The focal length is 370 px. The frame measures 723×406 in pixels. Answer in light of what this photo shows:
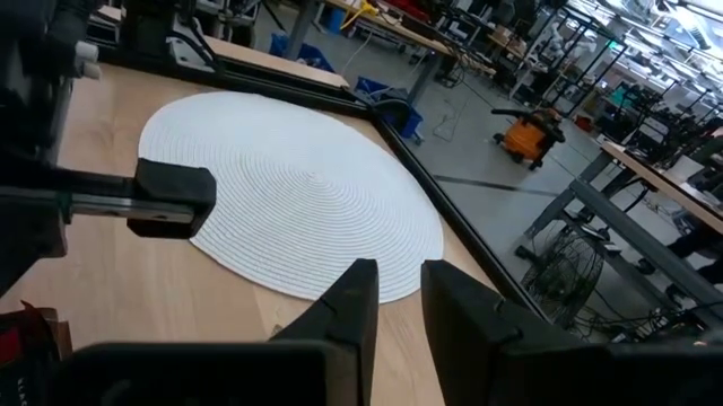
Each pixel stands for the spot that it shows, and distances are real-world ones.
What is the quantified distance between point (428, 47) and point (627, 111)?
319.7cm

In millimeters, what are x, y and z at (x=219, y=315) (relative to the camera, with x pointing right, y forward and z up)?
(-105, 264, -80)

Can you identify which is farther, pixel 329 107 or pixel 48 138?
pixel 329 107

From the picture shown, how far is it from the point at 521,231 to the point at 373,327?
9.129ft

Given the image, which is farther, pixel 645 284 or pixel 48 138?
pixel 645 284

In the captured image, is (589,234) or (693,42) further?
(693,42)

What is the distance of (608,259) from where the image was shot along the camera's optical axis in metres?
2.24

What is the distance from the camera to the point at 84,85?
38.4 centimetres

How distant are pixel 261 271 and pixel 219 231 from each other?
5.3 cm

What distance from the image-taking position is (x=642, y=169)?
2017 mm

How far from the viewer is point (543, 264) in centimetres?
173.1

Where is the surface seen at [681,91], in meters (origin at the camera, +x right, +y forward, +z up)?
(3.488, 3.971, 1.240)

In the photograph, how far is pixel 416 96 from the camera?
3094 millimetres

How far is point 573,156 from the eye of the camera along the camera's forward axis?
465.4 cm

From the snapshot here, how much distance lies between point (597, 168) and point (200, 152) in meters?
2.58

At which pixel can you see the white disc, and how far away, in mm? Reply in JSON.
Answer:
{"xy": [297, 187], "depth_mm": 420}

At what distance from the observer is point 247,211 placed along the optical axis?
35.4 centimetres

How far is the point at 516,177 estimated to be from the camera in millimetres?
3445
